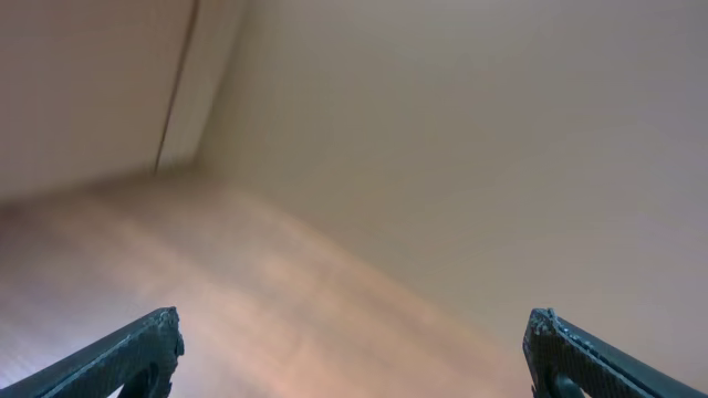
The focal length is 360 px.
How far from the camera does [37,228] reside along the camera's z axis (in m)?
0.54

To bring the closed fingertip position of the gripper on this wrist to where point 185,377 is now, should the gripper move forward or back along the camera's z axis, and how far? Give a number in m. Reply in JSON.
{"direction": "forward", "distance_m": 0.357}

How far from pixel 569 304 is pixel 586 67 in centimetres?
42.9

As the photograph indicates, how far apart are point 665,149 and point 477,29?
14.16 inches

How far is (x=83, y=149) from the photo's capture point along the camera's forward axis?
1.952 ft

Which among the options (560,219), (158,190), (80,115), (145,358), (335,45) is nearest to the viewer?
(145,358)

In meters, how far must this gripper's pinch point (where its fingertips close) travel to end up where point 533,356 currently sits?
0.05

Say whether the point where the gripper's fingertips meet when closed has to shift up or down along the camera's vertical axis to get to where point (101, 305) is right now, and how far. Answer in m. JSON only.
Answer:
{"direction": "down", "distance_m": 0.109}

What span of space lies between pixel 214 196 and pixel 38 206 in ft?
1.06

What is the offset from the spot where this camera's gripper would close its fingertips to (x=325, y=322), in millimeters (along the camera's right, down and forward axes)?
(-53, 191, 566)

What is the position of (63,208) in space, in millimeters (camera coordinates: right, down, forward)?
(-487, 13, 594)

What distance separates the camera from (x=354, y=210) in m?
0.77

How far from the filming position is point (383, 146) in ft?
2.35

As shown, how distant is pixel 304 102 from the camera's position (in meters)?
0.74

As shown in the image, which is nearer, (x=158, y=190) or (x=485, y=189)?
(x=485, y=189)

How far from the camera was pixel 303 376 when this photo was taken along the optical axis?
537 millimetres

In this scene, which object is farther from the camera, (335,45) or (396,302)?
(396,302)

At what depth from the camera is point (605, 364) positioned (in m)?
0.07

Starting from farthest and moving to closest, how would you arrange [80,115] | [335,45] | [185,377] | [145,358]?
[335,45] > [80,115] > [185,377] > [145,358]

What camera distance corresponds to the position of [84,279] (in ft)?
1.65

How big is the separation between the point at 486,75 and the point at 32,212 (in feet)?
2.54

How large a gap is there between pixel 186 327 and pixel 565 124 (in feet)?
2.24

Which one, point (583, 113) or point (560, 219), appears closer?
point (583, 113)

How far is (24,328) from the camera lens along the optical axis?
0.41m

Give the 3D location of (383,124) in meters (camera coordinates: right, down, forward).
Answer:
(0.056, -0.149, 0.703)

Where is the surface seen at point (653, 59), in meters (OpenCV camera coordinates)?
(0.452, -0.214, 0.538)
